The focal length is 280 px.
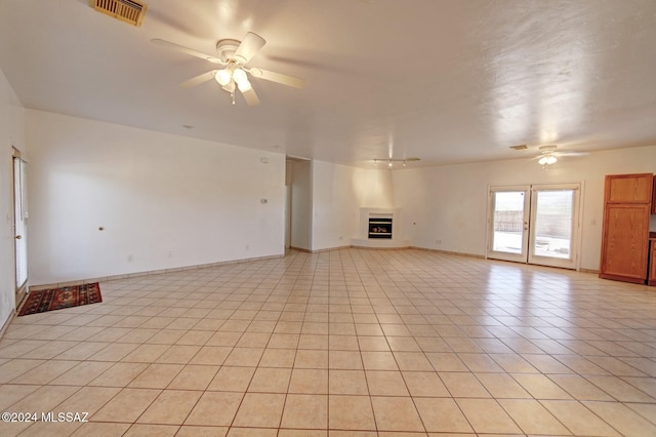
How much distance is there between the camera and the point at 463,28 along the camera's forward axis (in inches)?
80.8

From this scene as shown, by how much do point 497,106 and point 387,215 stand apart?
6079 millimetres

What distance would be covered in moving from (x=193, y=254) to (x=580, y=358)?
20.5 ft

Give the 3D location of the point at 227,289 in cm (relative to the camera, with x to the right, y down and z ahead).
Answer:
(-167, 118, 465)

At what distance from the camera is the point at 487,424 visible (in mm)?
1867

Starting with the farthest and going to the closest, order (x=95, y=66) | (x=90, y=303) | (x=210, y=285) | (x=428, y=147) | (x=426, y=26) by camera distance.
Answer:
1. (x=428, y=147)
2. (x=210, y=285)
3. (x=90, y=303)
4. (x=95, y=66)
5. (x=426, y=26)

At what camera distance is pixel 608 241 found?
19.1ft

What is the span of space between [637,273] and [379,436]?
22.5 feet

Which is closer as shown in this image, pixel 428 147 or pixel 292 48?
pixel 292 48

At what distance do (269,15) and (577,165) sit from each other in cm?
766

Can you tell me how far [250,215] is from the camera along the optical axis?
22.6 feet

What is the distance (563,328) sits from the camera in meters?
3.41

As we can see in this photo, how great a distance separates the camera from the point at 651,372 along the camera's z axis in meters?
2.53

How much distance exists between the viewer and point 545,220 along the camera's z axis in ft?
23.1

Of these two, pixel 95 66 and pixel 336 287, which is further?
pixel 336 287

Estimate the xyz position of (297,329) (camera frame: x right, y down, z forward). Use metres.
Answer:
(-0.35, 1.27, 3.21)

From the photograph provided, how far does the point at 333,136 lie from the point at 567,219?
5970 millimetres

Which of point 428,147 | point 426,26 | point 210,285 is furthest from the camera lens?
point 428,147

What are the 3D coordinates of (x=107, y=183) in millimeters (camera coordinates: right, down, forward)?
(-3834, -614, 4871)

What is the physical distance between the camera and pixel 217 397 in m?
2.08

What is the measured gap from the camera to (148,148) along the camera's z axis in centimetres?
529

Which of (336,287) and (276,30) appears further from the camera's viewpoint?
(336,287)

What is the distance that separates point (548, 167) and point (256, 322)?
7602mm
